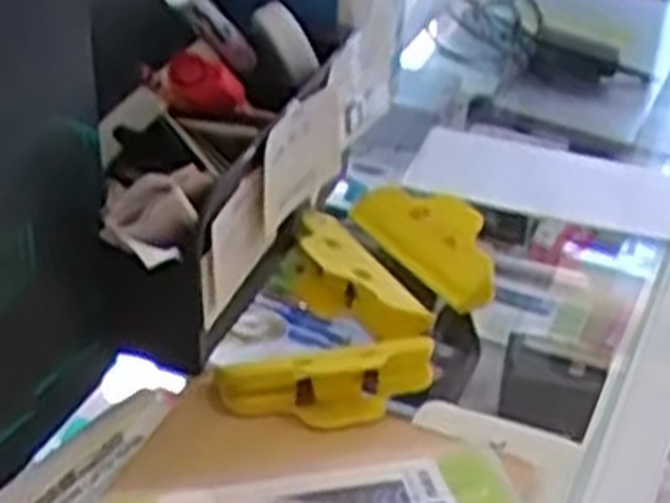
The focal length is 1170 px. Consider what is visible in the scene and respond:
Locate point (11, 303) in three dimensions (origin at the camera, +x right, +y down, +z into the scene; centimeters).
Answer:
(-11.7, 1.9, 43.5)

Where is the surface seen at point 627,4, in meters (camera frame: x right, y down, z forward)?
(0.254, -0.214, 1.016)

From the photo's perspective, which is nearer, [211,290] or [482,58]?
[211,290]

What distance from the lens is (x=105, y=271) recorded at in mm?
491

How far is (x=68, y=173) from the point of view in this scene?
17.70 inches

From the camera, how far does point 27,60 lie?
41.4 centimetres

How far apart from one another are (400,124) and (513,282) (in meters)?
0.182

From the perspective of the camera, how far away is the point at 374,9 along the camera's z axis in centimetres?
64.8

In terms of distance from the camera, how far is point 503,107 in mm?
1124

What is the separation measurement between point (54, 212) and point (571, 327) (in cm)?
63.9

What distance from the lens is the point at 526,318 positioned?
0.961 metres

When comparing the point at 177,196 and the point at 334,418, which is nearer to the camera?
the point at 177,196

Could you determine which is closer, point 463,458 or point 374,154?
point 463,458

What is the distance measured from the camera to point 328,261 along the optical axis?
57.2 centimetres

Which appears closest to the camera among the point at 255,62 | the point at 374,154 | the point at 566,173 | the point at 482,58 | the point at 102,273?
the point at 102,273

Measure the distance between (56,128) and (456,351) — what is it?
516 mm

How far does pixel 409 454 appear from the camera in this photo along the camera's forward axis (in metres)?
0.496

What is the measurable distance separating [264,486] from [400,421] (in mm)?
74

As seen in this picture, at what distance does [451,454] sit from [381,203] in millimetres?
170

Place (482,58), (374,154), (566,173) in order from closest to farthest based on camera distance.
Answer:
(566,173) → (374,154) → (482,58)

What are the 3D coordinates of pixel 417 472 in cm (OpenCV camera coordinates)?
(3.4, 9.2, 48.1)

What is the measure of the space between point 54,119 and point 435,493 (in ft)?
0.673

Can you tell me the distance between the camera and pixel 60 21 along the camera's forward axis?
1.384ft
